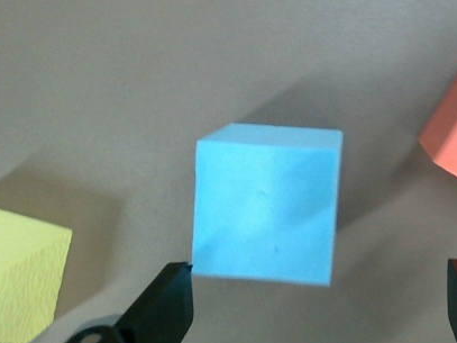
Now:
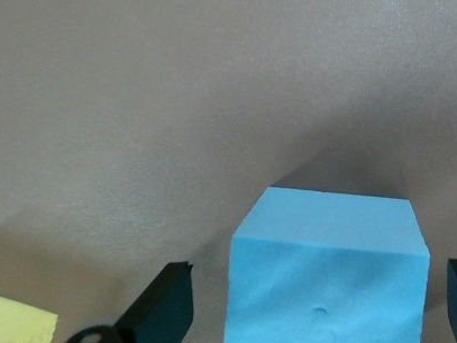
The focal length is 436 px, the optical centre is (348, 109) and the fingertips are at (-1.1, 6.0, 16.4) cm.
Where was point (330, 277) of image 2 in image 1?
[268, 169]
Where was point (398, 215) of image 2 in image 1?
[327, 135]
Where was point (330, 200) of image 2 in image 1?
[277, 129]
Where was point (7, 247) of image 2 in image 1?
[31, 178]
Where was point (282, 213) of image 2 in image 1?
[238, 133]
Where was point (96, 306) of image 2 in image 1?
[101, 222]
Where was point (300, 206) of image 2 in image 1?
[254, 132]
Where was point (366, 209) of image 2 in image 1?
[306, 135]
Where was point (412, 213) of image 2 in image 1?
[342, 137]
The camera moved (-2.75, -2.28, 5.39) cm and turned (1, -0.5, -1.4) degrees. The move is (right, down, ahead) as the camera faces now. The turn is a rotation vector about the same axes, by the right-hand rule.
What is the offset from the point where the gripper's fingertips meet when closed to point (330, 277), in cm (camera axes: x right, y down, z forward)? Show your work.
In image 1: (268, 169)
Lens distortion: small
With the camera's turn undone = (268, 169) rotated by (-1, 0.5, 1.4) degrees = (270, 175)
Parallax in y = 175 - 277 = -102 px
Pixels from centre = 175 - 109 = 66 px
Depth = (focal length * move down - pixels from centre * move ahead) / parallax = (436 * (-2.28) - 66 * 5.39) / (-102) = (-994.08 - 355.74) / (-102) = -1349.82 / (-102) = 13.2 cm
Right of the camera = (x - centre x) * depth / focal length = (330 - 348) * 13.2 / 436 = -0.5 cm
Down from the camera = (y - centre y) * depth / focal length = (277 - 109) * 13.2 / 436 = 5.1 cm
Offset = (right, down, depth) - fingertips = (-0.5, 5.1, 13.2) - (-1.1, 6.0, 16.4) = (0.6, -0.9, -3.2) cm
Would closing now pinch that exact spot? maybe
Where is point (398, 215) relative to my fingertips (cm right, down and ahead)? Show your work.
In image 1: (327, 135)
Lens distortion: small
With the camera's turn undone = (327, 135) rotated by (-1, 0.5, 1.4) degrees = (330, 142)
Parallax in y = 142 - 215 = -73 px
Pixels from centre = 142 - 109 = 33 px
Depth = (focal length * move down - pixels from centre * move ahead) / parallax = (436 * (-2.28) - 33 * 5.39) / (-73) = (-994.08 - 177.87) / (-73) = -1171.95 / (-73) = 16.1 cm
Right of the camera = (x - centre x) * depth / focal length = (398 - 348) * 16.1 / 436 = 1.8 cm
Down from the camera = (y - centre y) * depth / focal length = (215 - 109) * 16.1 / 436 = 3.9 cm
Offset = (right, down, depth) - fingertips = (1.8, 3.9, 16.1) - (-1.1, 6.0, 16.4) = (2.9, -2.1, -0.3) cm
Would closing now pinch that exact spot? no
